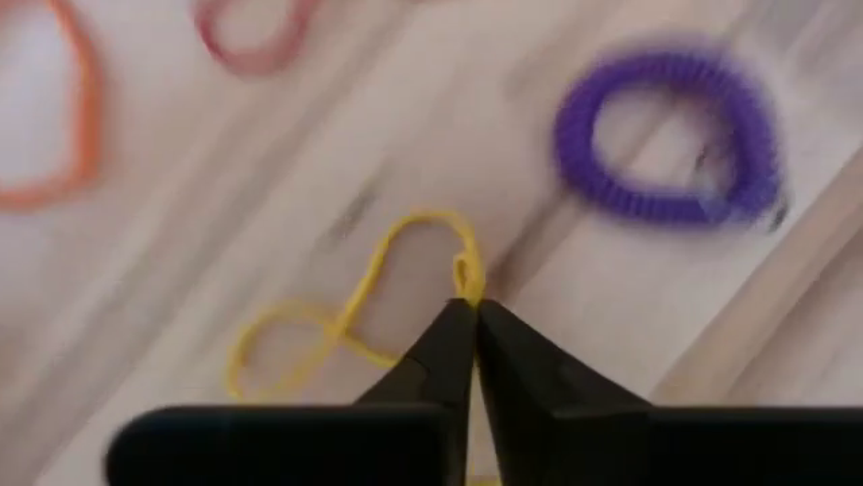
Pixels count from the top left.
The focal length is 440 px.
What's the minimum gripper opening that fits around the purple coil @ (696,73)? The width across the purple coil @ (696,73) works out to 54 millimetres.
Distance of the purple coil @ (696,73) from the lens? From the viewpoint of this photo, the purple coil @ (696,73) is 107 millimetres away.
